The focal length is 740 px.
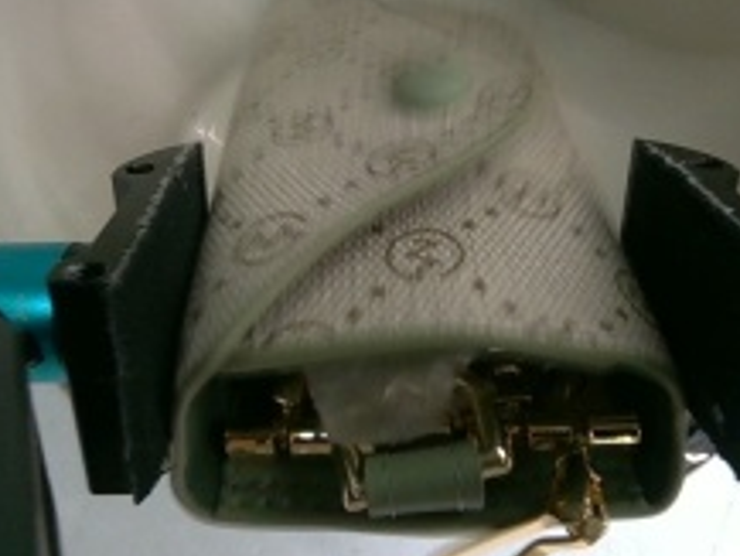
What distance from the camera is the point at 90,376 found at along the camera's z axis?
7.6 centimetres

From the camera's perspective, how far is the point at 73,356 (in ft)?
0.247

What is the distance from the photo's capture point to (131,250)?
78mm

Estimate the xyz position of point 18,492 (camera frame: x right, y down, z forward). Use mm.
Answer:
(-25, 16, 54)

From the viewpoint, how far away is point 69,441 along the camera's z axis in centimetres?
15.5

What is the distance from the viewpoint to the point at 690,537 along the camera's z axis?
0.635 feet

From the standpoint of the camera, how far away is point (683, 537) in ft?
0.633

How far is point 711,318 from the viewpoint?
0.086 m

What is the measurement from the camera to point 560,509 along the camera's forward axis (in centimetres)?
8.8

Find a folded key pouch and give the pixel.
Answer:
(404,274)
